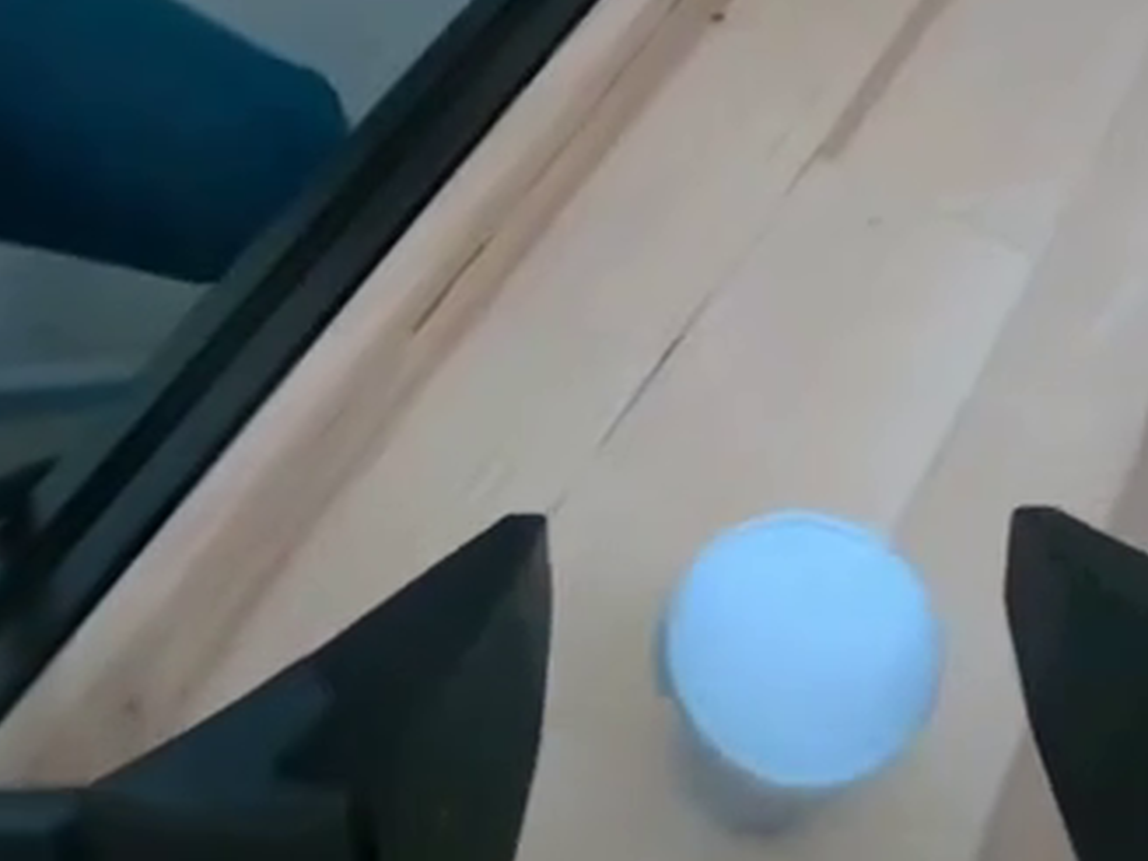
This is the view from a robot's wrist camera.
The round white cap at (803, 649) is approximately 2.6 cm in width.
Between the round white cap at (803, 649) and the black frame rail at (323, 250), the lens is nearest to the round white cap.
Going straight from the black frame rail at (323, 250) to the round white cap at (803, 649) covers 12.6 cm.
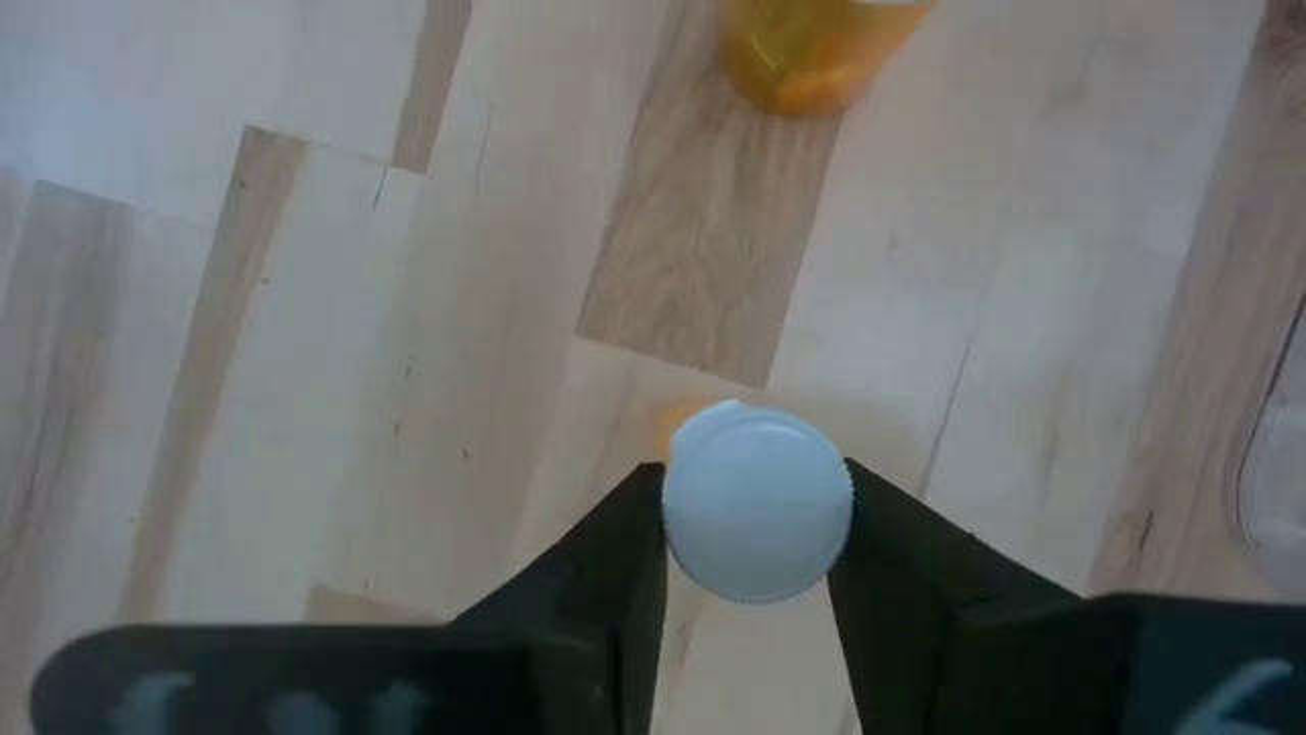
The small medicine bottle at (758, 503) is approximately 2.5 cm in width.
